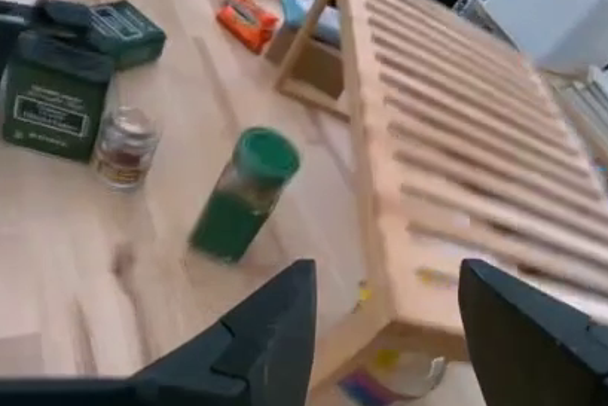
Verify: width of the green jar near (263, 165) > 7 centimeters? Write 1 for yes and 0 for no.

0

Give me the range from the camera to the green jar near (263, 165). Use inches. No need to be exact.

12 inches

